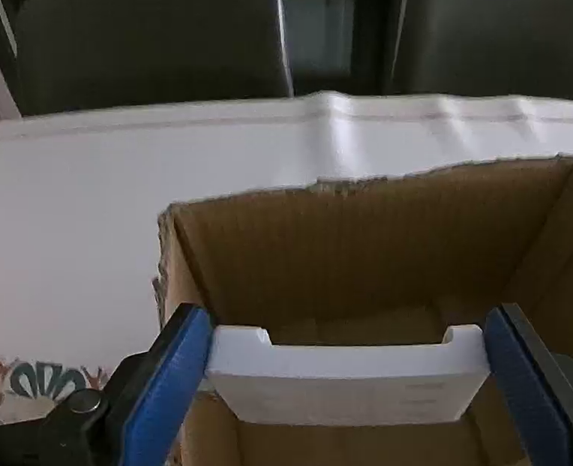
Need depth of point (193, 232) from the camera.
(A) 14.6 inches
(B) 9.2 inches
(C) 23.1 inches
(D) 36.6 inches
=> (B) 9.2 inches
Which has more distance from the camera: the cardboard box at (391, 282) or the white plate at (346, 376)?
(A) the cardboard box
(B) the white plate
=> (A) the cardboard box
How far are point (409, 313) and the cardboard box at (391, 282) from each other?
(A) 1.0 inches
(B) 1.8 inches
=> (B) 1.8 inches
Does point (466, 172) lie beyond 4 inches of the camera?
(A) Yes
(B) No
=> (A) Yes
Tell which is farther away: point (102, 397) or point (409, 313).
(A) point (409, 313)
(B) point (102, 397)
=> (A) point (409, 313)
